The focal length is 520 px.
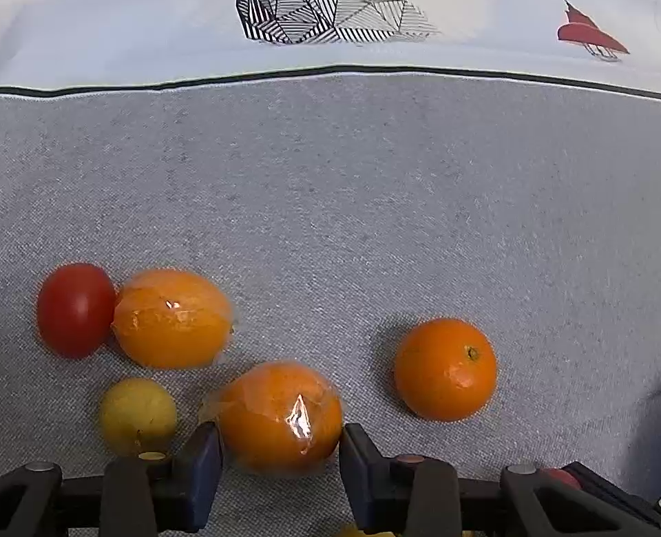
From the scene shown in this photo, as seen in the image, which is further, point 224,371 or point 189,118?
point 189,118

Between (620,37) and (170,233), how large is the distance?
408mm

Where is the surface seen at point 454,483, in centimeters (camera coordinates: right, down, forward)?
(2.4, 4.0, 8.9)

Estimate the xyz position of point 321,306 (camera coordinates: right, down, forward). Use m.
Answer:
(-0.003, 0.015, 0.204)

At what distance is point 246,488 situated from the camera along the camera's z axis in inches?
6.45

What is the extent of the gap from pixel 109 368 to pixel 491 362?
0.464 feet

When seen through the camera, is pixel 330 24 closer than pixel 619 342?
No

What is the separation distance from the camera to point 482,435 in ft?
0.632

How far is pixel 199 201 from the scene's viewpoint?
21.4 centimetres

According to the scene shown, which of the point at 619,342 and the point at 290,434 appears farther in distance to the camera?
the point at 619,342

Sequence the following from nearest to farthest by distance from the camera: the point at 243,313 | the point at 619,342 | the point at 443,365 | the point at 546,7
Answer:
the point at 443,365
the point at 243,313
the point at 619,342
the point at 546,7

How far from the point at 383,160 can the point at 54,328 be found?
165 mm

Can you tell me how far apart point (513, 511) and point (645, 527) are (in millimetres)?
25

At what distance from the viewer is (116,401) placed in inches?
5.89

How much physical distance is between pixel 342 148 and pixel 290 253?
0.065 meters

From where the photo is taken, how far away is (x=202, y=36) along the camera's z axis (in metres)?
0.269

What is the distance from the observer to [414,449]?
0.185m

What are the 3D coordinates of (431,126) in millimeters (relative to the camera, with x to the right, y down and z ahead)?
(54, -76, 262)

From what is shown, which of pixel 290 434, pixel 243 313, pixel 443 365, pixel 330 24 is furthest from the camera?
pixel 330 24

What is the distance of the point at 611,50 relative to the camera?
1.150ft

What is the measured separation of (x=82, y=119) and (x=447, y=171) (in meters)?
0.181

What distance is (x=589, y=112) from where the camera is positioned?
0.300 metres

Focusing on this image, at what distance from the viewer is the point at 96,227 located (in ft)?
0.649
